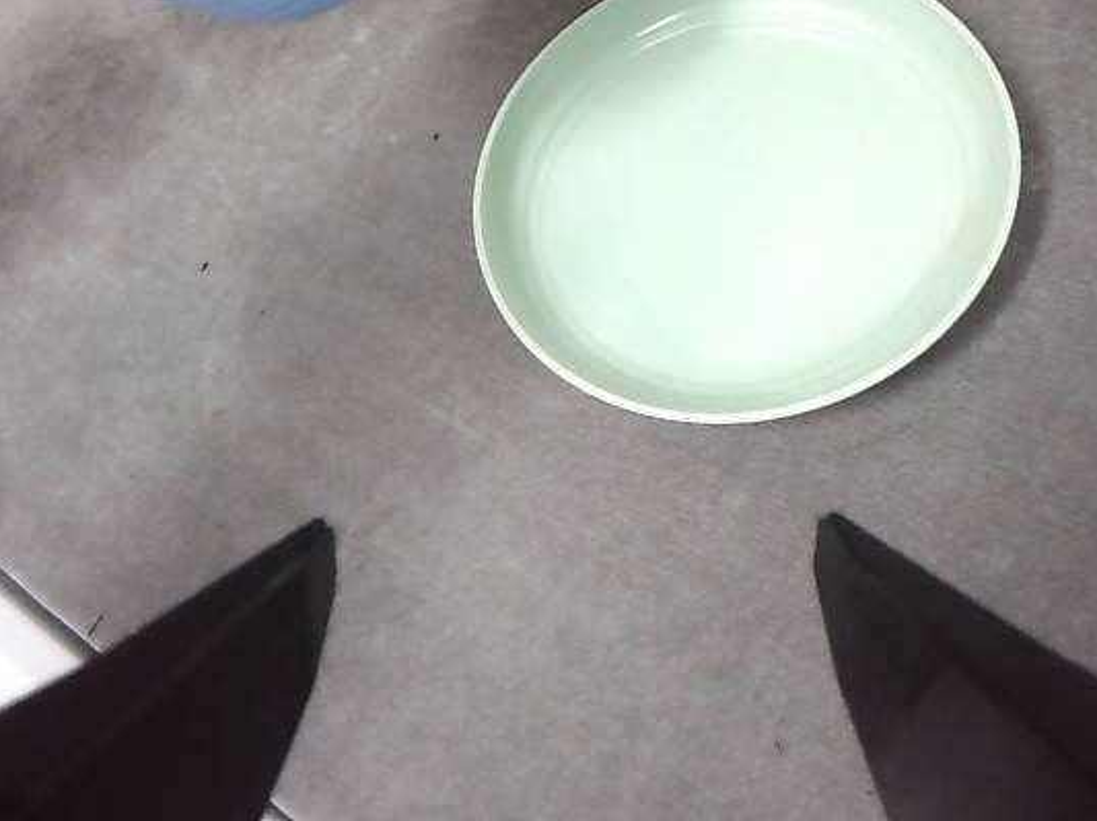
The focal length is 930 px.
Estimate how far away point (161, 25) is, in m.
0.499
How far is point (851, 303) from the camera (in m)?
0.335
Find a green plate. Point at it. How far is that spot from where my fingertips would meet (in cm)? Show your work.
Where the fingertips would meet: pixel (581, 547), depth ~ 12.3 cm
Green plate: pixel (748, 182), depth ~ 36.8 cm
Ahead = object depth - fingertip depth = 36.8 - 12.3 = 24.5 cm
Right of the fingertips ~ 6.8 cm
Down from the fingertips ~ -8.6 cm
Distance = sqrt(ahead**2 + right**2 + down**2) = sqrt(24.5**2 + 6.8**2 + (-8.6)**2) = 26.8 cm
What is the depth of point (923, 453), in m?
0.313
